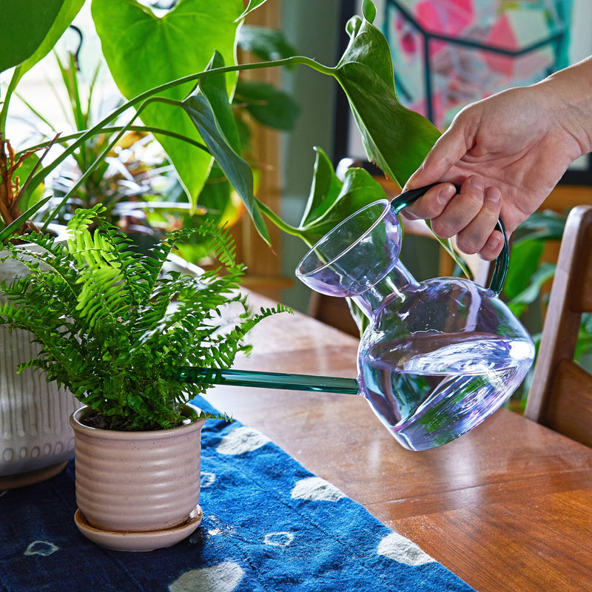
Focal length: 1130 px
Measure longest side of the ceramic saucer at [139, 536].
Around 8.9 centimetres.
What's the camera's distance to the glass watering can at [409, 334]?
Around 85.8 centimetres.
